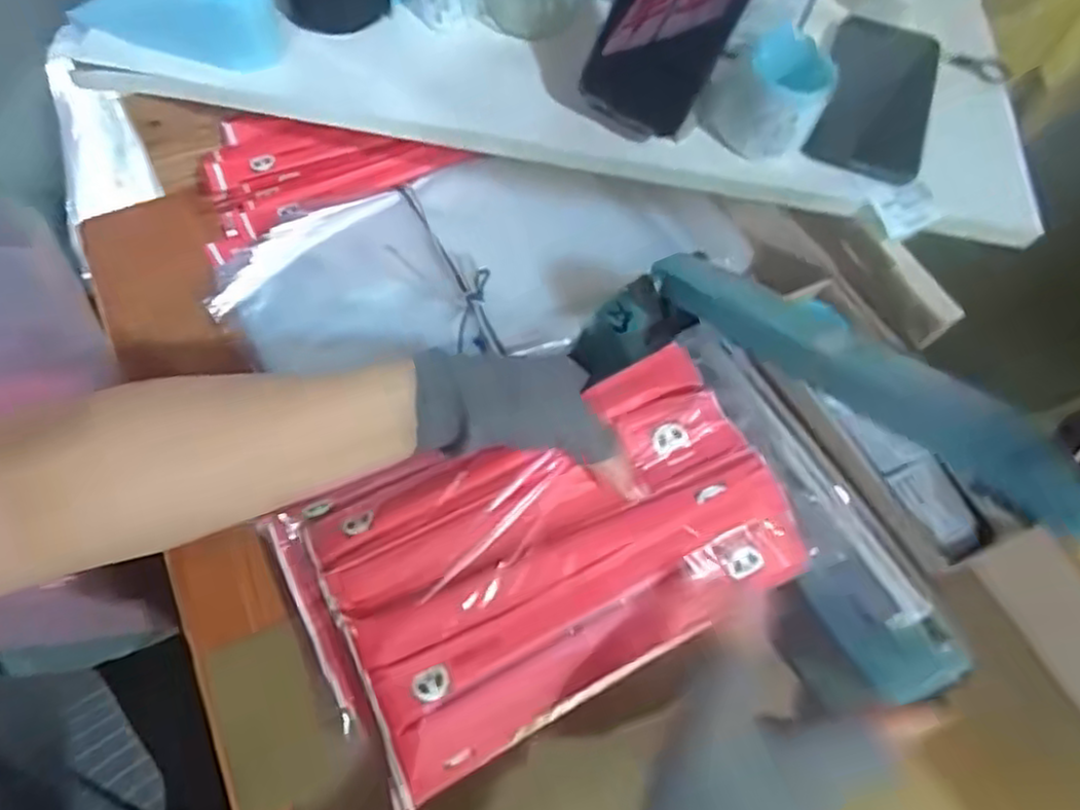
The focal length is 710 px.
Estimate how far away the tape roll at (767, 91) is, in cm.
49.1
